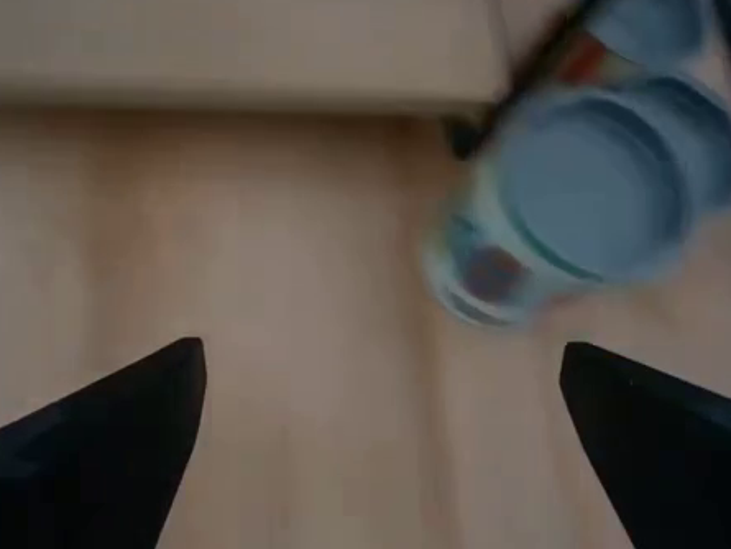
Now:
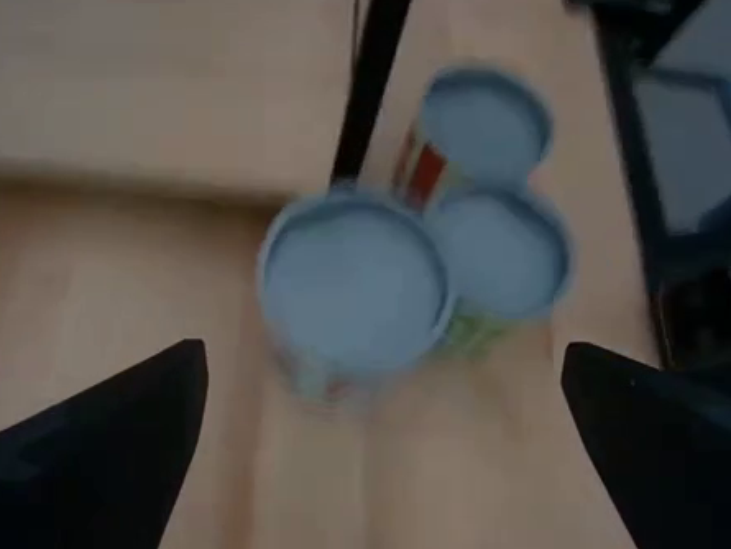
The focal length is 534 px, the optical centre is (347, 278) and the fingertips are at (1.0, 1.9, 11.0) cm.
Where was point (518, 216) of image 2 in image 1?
[679, 102]
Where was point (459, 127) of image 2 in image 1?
[617, 15]
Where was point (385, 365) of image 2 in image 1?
[620, 274]
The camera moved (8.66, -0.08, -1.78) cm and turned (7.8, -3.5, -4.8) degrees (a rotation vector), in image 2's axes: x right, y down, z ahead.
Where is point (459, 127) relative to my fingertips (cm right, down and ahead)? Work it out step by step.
Same point in image 1: (617, 15)
Lens distortion: small
With the camera's turn undone = (617, 15) rotated by (-7.8, 3.5, 4.8) degrees = (661, 117)
Disparity in x = 661 - 459 = 202 px
Pixels from centre = 661 - 347 = 314 px
Depth = (focal length * move right - pixels from centre * move ahead) / disparity = (534 * 8.66 - 314 * (-1.78)) / 202 = (4624.44 - (-558.92)) / 202 = 5183.36 / 202 = 25.7 cm
Right of the camera = (x - centre x) * depth / focal length = (459 - 347) * 25.7 / 534 = 5.4 cm
Down from the camera = (y - centre y) * depth / focal length = (127 - 278) * 25.7 / 534 = -7.3 cm
Offset = (right, down, depth) - fingertips = (5.4, -7.3, 25.7) - (1.0, 1.9, 11.0) = (4.4, -9.2, 14.7) cm
If I closed now, would that point be between the fingertips? no
